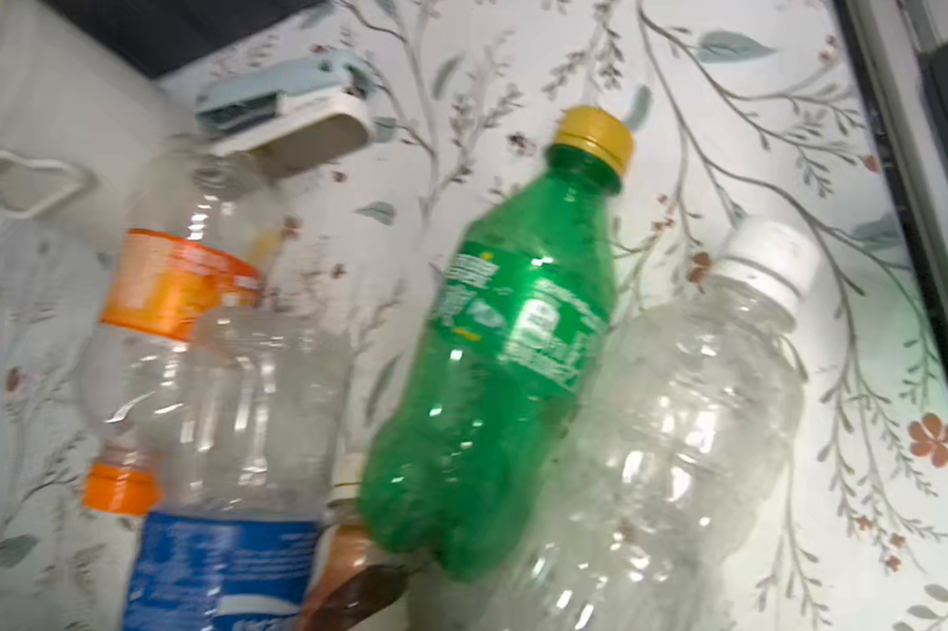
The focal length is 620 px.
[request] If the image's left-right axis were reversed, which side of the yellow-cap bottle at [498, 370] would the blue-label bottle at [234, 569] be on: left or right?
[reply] Right
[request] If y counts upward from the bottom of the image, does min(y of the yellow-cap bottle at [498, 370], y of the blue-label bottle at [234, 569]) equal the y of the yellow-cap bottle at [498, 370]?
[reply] No
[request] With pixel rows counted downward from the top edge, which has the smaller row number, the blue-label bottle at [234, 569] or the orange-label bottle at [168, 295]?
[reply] The orange-label bottle
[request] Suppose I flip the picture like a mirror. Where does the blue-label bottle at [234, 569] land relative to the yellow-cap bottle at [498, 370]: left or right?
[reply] Right
